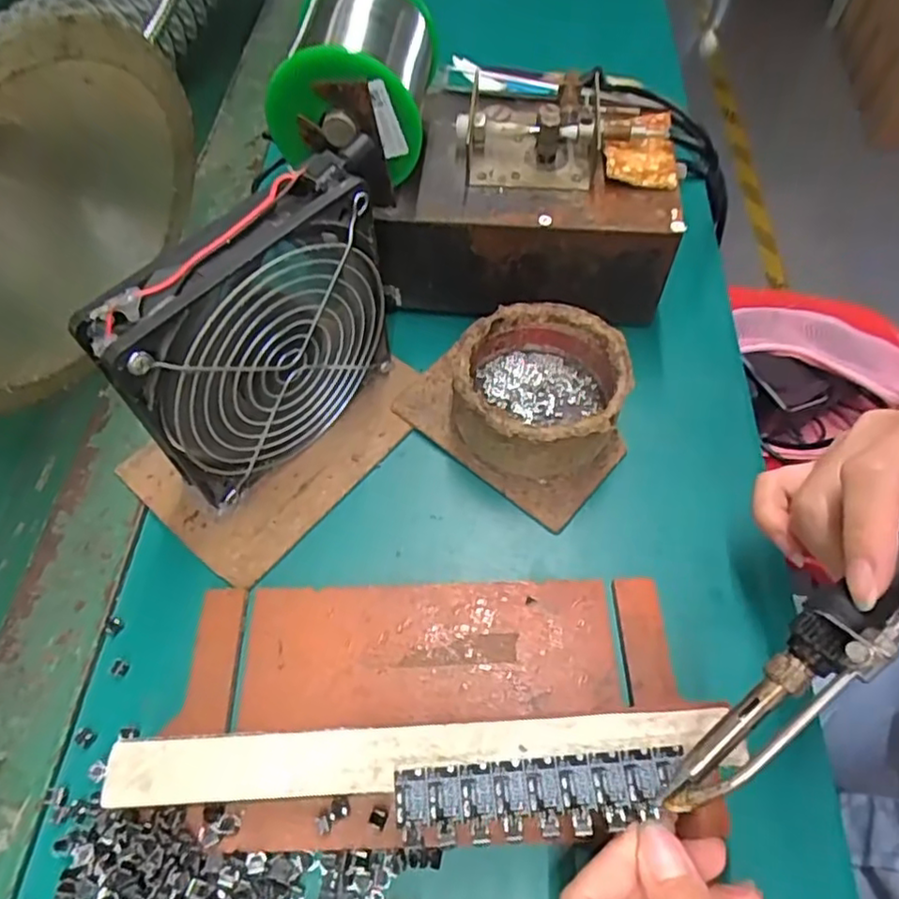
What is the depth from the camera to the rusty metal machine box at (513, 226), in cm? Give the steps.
Opposite edges: (375, 213), (683, 213)
Real size parallel to the image plane: about 17.2 cm
Size in pixels = 683 - 375 = 308 px
Focal length: about 640 px
Distance = focal length * real size / size in pixels = 640 * 17.2 / 308 = 35.7 cm
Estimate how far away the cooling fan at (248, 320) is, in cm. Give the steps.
Opposite edges: (99, 370), (388, 173)
Real size parallel to the image plane: about 15.2 cm
Size in pixels = sqrt((388 - 99)^2 + (370 - 173)^2) = 350 px
Distance = focal length * real size / size in pixels = 640 * 15.2 / 350 = 27.8 cm
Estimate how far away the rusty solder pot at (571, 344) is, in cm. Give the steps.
Opposite edges: (451, 384), (634, 384)
Real size parallel to the image plane: about 9.1 cm
Size in pixels = 634 - 451 = 183 px
Distance = focal length * real size / size in pixels = 640 * 9.1 / 183 = 31.8 cm
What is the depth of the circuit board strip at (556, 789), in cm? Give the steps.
Opposite edges: (396, 813), (666, 789)
Real size parallel to the image plane: about 9.0 cm
Size in pixels = sqrt((666 - 396)^2 + (813 - 789)^2) = 271 px
Distance = focal length * real size / size in pixels = 640 * 9.0 / 271 = 21.3 cm
